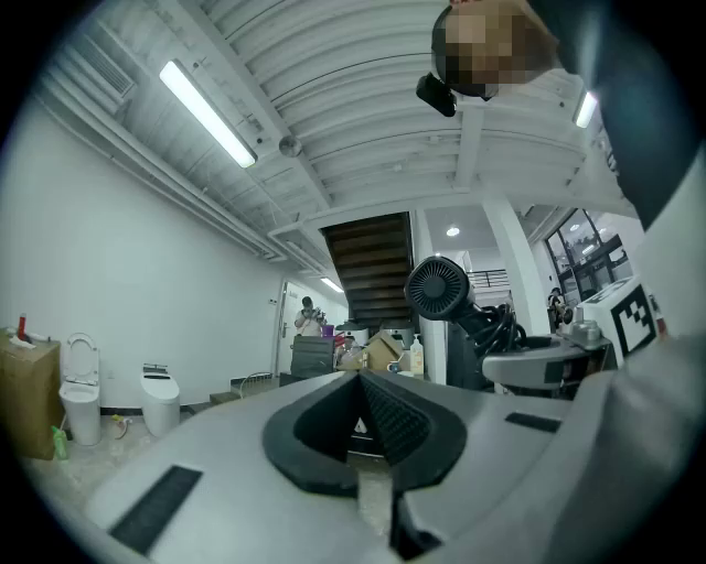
Comparing how far point column 436, row 337 and point column 268, row 245 are from the camera, the nearer is point column 436, row 337.
Comparing how far point column 464, row 184 and point column 248, row 245 are from the camera, the nearer is point column 464, row 184.
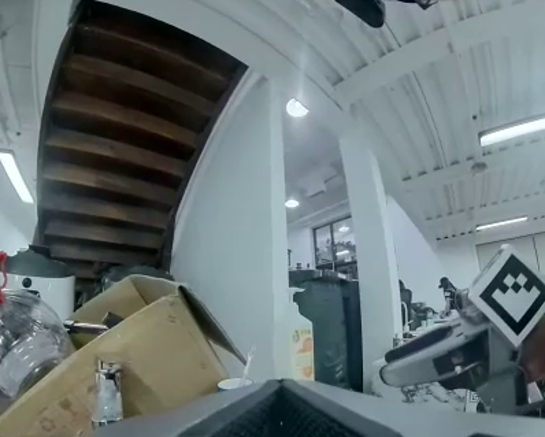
Comparing how far point column 351, row 337 and point column 311, row 352 are from the camera, the nearer is point column 311, row 352.
Comparing how far point column 388, row 119 and point column 358, row 169 are from the camera, the nearer is point column 358, row 169.
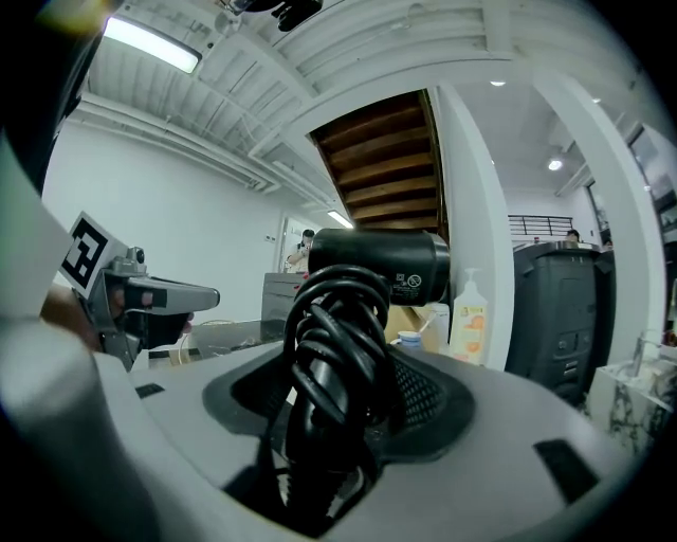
Comparing how far point column 447, row 226 and point column 419, row 343 are from the camera, the nearer is point column 419, row 343.
Comparing how far point column 346, row 132 and point column 434, row 339 are from the camera, the nearer is point column 434, row 339.
